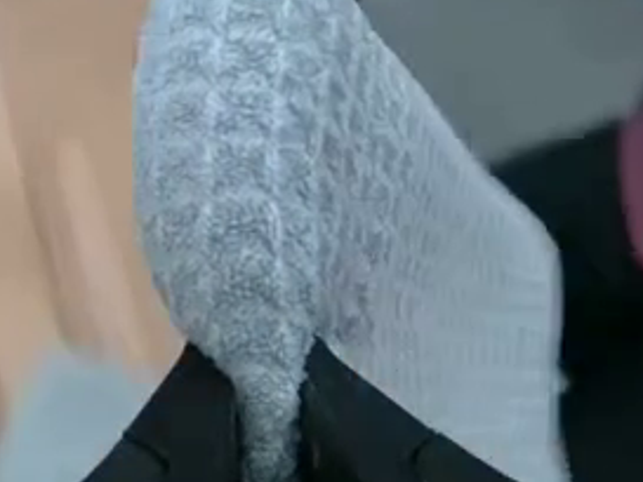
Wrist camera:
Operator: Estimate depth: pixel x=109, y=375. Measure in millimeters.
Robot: It's about 373mm away.
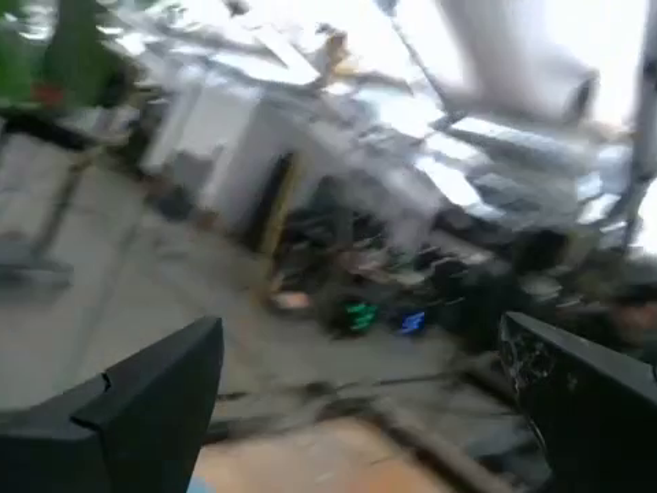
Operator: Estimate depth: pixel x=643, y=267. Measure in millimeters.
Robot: It's about 3213mm away.
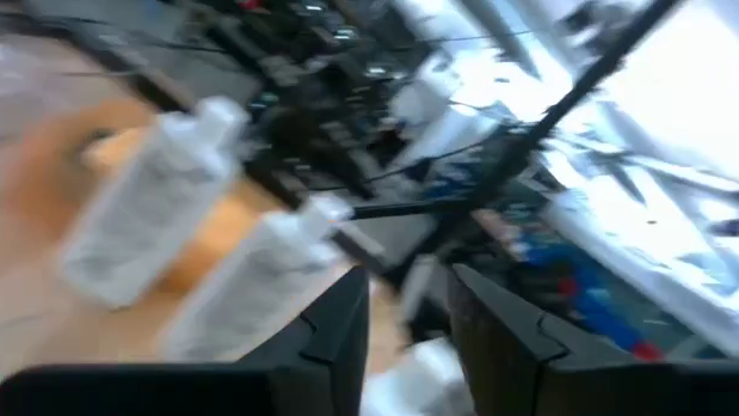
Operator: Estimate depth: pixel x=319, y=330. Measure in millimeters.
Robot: It's about 68mm away.
